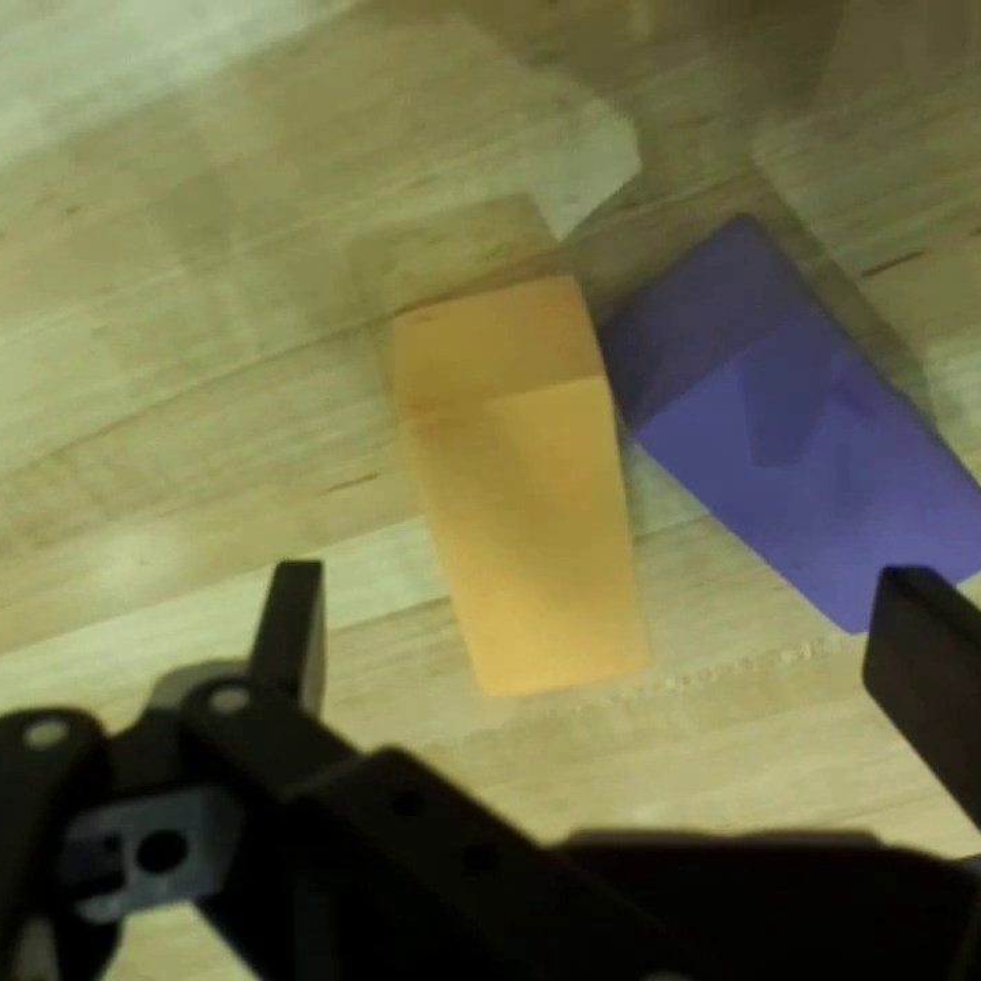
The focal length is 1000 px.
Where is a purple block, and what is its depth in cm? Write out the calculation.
Location: (765, 413)
Opposite edges: (717, 515), (879, 376)
Size in the image = sqrt((879 - 717)^2 + (515 - 376)^2) = 213 px
True size: about 3.6 cm
Distance = focal length * true size / size in the image = 1000 * 3.6 / 213 = 16.9 cm
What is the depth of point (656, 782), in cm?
28.9
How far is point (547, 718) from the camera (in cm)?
27.1
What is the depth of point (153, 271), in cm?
20.0
